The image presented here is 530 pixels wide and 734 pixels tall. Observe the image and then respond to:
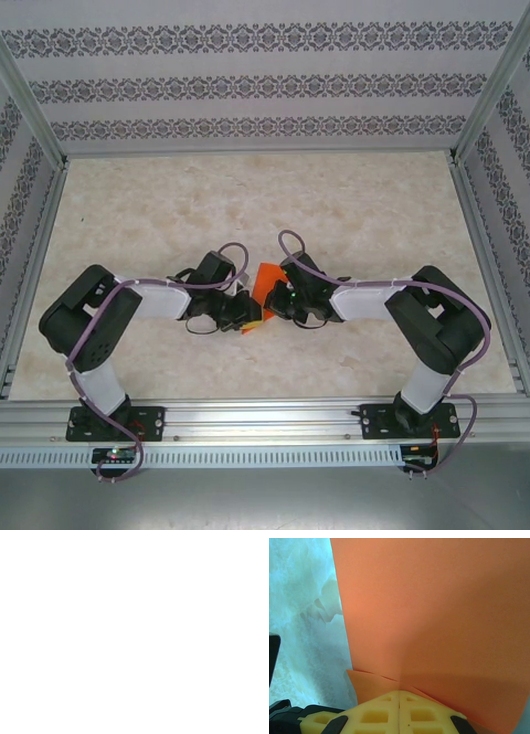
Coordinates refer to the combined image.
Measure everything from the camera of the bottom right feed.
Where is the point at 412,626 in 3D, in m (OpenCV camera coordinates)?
(0.006, -0.005, 0.075)

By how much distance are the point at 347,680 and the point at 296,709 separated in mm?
42

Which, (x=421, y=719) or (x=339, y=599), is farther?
(x=339, y=599)

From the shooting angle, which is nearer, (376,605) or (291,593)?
(376,605)

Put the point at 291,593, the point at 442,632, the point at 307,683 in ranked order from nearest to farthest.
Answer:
the point at 442,632 → the point at 291,593 → the point at 307,683

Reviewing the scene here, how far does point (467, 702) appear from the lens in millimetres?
68

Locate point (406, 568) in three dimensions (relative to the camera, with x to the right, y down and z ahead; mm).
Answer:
(3, -30, 69)

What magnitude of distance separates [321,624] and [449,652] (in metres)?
0.108

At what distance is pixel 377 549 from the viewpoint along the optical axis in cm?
7.6

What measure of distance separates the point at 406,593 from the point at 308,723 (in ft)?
0.348

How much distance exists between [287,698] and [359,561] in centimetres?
28.7

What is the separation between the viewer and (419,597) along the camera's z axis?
2.72 inches

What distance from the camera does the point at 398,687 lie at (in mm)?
92

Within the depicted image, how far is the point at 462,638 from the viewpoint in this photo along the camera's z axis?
62 mm

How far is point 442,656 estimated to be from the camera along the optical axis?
0.070m

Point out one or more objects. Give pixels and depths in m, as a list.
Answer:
- sheet [432, 611]: 0.067 m

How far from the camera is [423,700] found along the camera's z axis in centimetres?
7.6

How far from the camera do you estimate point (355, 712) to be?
0.218 feet
